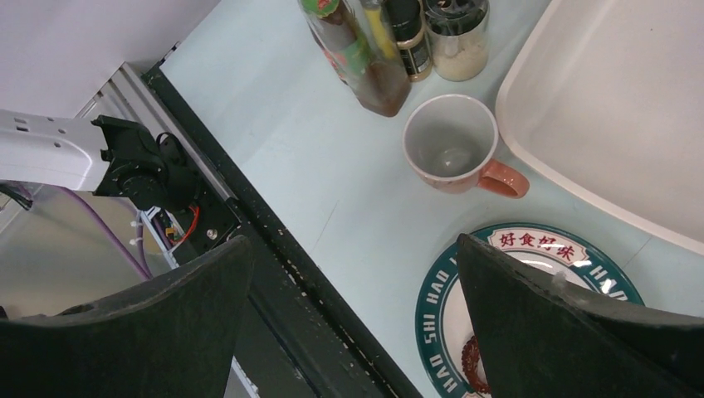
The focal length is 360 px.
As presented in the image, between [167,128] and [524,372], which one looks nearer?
[524,372]

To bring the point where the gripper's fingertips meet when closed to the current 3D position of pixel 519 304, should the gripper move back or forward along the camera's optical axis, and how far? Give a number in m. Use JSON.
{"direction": "back", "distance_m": 0.056}

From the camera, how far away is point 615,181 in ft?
1.143

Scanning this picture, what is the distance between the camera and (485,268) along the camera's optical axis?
117 millimetres

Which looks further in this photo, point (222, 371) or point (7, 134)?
point (7, 134)

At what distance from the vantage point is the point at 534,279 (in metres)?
0.093

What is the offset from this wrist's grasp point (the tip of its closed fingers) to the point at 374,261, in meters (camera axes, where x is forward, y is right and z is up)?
(0.260, 0.023, -0.053)

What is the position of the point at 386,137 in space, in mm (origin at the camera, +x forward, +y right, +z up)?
(440, 39, 78)

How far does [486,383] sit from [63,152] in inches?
17.97

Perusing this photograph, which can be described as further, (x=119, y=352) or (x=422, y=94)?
(x=422, y=94)

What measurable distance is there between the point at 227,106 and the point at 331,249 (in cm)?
27.9

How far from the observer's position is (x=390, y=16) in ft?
1.165

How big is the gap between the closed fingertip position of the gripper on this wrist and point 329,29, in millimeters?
221

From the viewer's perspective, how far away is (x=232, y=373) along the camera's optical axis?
0.430 metres

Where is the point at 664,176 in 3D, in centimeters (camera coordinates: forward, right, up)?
(33.6, 29.5, 2.3)

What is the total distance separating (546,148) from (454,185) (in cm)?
13.5

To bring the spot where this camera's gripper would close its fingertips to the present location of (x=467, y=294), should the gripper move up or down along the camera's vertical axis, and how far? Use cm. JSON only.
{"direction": "down", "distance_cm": 1.9}

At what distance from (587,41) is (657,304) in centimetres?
27.6

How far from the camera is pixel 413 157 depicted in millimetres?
338

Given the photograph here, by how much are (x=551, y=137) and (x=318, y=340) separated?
0.339 m

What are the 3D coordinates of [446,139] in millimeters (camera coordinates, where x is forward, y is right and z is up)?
(378, 97, 64)

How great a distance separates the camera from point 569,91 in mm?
382

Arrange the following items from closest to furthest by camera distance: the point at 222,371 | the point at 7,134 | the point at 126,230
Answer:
the point at 222,371 → the point at 7,134 → the point at 126,230

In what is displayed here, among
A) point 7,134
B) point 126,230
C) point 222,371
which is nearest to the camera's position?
point 222,371

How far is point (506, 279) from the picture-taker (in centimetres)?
10.0

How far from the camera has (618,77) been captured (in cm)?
36.9

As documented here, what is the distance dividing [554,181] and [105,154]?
43.4 centimetres
